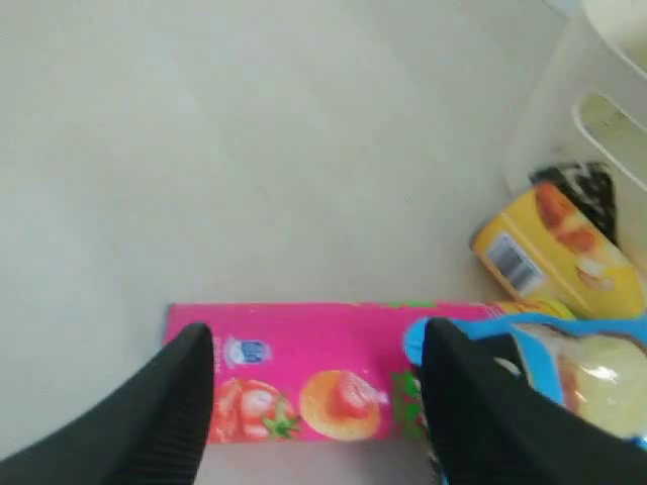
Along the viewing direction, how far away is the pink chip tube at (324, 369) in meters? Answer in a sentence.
The range from the camera to the pink chip tube at (324, 369) is 0.232 m.
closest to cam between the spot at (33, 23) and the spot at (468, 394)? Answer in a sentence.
Depth-wise, of the spot at (33, 23) and the spot at (468, 394), the nearer is the spot at (468, 394).
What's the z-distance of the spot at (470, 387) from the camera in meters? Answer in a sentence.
Judging by eye, the spot at (470, 387) is 0.086 m from the camera.
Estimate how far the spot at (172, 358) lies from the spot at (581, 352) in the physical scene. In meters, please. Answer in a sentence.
The vector from the spot at (581, 352) to the spot at (172, 358) has a length of 0.173 m.
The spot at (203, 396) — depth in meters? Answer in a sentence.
The distance between the lens and the spot at (203, 396) is 0.102 m.
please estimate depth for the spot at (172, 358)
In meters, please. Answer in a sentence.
Measured from the camera, the spot at (172, 358) is 0.096 m away.
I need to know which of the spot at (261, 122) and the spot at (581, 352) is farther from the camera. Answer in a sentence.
Looking at the spot at (261, 122) and the spot at (581, 352), the one further back is the spot at (261, 122).
